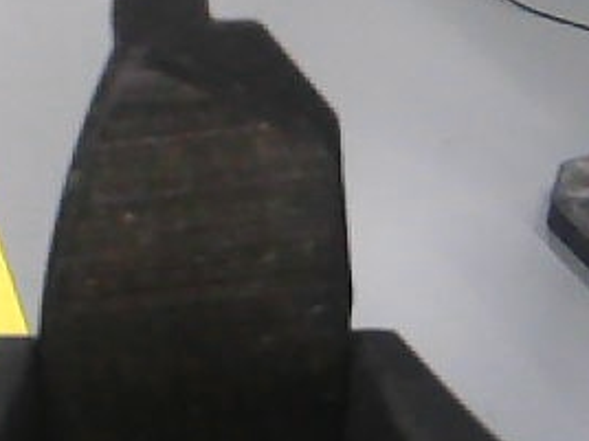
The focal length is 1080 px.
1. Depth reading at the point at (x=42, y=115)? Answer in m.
Relative to the camera, the point at (x=42, y=115) sits at a depth of 1.86 meters.
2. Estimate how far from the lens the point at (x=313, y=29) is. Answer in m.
The z-distance from the camera to the point at (x=313, y=29) is 2.13 meters.
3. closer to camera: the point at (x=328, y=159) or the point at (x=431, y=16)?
Looking at the point at (x=328, y=159) and the point at (x=431, y=16), the camera sits closer to the point at (x=328, y=159).
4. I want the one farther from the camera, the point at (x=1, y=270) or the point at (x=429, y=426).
Between the point at (x=1, y=270) and the point at (x=429, y=426), the object deeper in the scene is the point at (x=1, y=270).
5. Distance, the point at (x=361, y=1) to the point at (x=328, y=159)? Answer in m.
The point at (x=361, y=1) and the point at (x=328, y=159) are 2.15 meters apart.
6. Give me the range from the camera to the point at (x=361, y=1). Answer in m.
The z-distance from the camera to the point at (x=361, y=1) is 2.22 meters.
